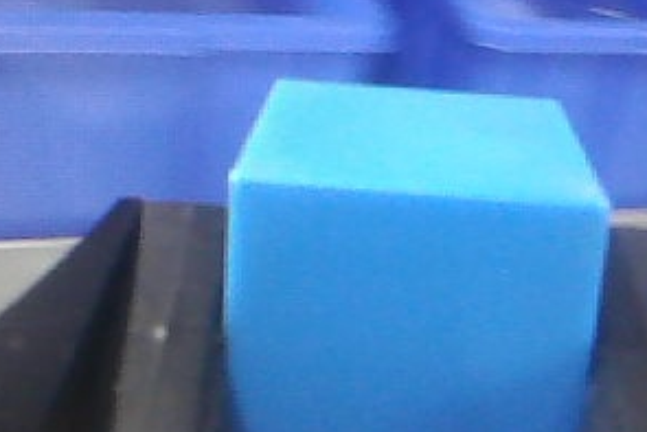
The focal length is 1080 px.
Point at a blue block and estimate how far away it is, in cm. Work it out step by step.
Pixel: (413, 294)
Opposite edges: (227, 291), (597, 319)
Size in pixels = √((597 − 227)² + (319 − 291)²) = 371 px
True size ≈ 3.5 cm
Depth = focal length × true size ÷ size in pixels = 1080 × 3.5 ÷ 371 = 10.2 cm
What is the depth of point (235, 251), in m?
0.101
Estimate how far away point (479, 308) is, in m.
0.102
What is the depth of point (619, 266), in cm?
10.7
